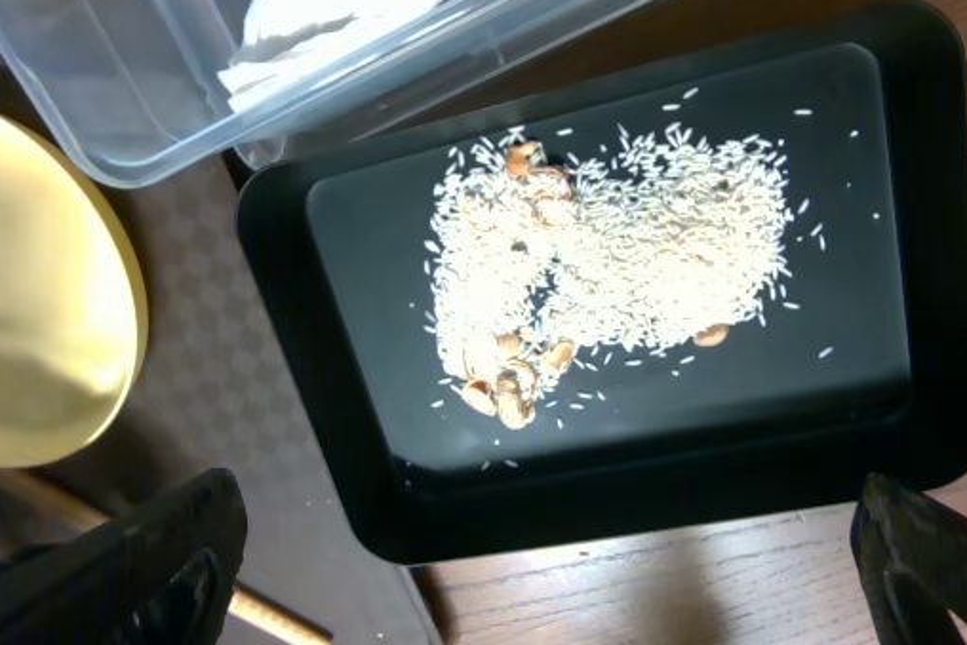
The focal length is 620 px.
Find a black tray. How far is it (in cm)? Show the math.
Position in the image: (756, 436)
Edge pixels: (586, 85), (698, 522)
Size in the image = sqrt((698 - 586)^2 + (522 - 85)^2) = 451 px
True size ≈ 19.1 cm
Distance = focal length * true size / size in the image = 620 * 19.1 / 451 = 26.3 cm
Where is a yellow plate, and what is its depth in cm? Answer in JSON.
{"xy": [40, 286], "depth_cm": 30.5}
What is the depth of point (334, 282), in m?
0.29
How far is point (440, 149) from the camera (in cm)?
26.6
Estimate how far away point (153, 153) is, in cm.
18.5
